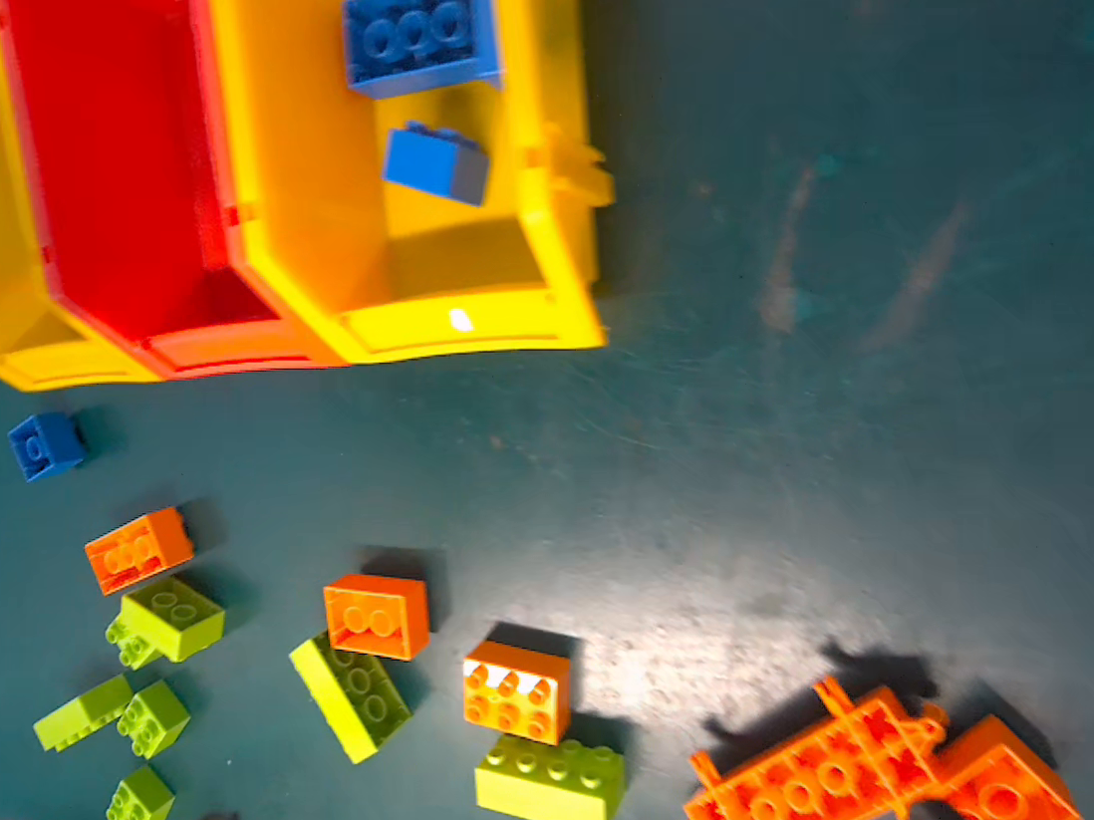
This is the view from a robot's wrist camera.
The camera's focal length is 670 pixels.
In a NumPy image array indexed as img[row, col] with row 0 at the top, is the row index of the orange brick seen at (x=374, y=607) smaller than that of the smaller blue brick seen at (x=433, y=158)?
no

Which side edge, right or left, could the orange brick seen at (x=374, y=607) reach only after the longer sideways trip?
right

